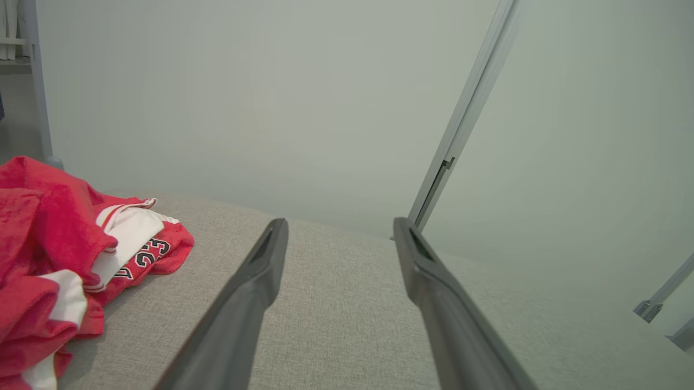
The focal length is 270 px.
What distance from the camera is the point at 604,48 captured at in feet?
1.973

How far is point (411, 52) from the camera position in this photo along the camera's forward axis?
0.593m

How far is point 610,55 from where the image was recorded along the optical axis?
1.996 ft

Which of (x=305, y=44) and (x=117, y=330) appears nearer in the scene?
(x=117, y=330)

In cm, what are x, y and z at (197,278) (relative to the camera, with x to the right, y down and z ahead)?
(-15.2, 9.2, 27.2)

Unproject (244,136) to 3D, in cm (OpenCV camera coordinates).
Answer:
(-24.4, -12.5, 64.3)

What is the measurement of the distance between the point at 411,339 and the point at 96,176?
82.3 cm

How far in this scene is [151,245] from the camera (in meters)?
0.260

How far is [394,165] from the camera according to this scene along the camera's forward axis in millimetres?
695

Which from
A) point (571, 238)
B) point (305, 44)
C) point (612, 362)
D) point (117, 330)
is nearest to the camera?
point (117, 330)

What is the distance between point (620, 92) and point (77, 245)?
104.4 centimetres

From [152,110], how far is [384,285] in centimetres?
63.8

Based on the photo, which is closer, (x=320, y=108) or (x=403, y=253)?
(x=403, y=253)

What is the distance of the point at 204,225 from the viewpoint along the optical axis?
36.5cm

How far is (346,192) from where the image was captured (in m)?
0.715

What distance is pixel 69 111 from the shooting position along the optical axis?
0.593 m

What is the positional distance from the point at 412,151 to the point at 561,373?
19.84 inches

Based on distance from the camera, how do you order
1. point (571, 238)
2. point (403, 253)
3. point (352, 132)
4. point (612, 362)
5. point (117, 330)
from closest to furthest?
point (403, 253), point (117, 330), point (612, 362), point (352, 132), point (571, 238)

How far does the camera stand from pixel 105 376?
0.573ft

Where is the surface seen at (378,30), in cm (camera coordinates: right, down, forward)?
(7.0, -34.3, 57.0)

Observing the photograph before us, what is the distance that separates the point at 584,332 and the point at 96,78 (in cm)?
103.5

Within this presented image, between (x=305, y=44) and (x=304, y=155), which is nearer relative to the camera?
(x=305, y=44)

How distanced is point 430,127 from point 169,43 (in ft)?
2.015
